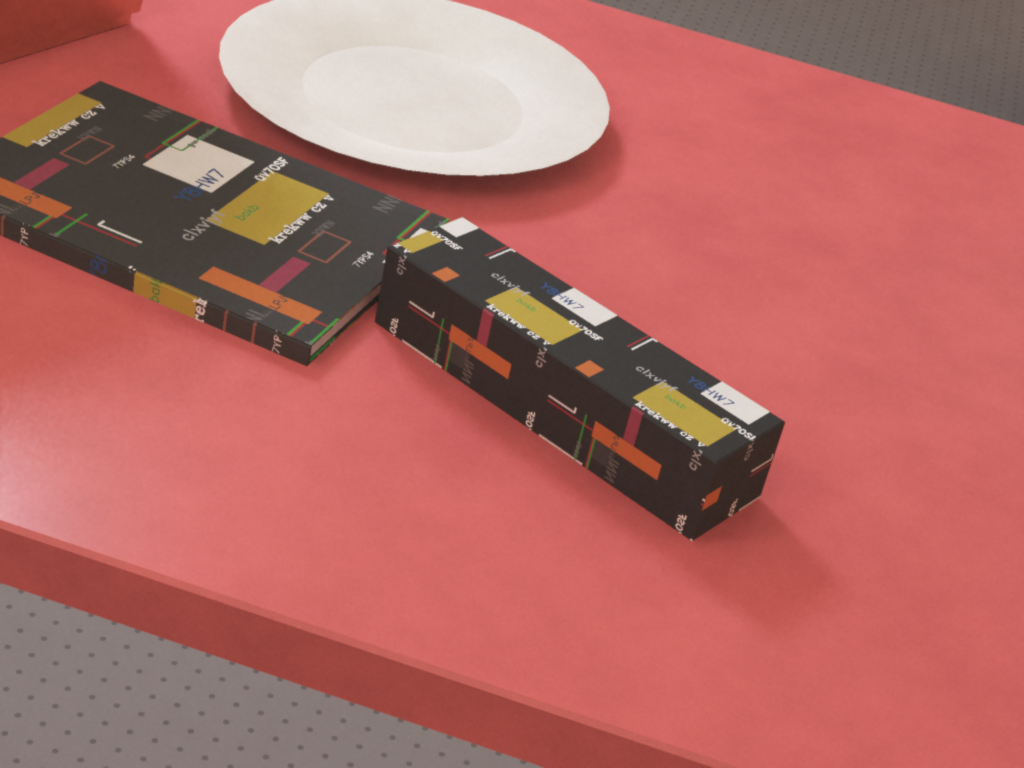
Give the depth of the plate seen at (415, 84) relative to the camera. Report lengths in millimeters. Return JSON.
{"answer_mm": 998}
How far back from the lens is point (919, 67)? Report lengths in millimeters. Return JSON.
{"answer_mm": 3288}
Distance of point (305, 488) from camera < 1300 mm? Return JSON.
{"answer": true}
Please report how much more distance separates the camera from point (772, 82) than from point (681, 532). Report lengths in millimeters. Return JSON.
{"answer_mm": 367}
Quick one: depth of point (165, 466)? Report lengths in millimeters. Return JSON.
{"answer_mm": 706}
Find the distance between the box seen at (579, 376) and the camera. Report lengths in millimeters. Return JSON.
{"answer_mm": 738}
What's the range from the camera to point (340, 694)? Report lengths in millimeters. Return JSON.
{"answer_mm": 662}
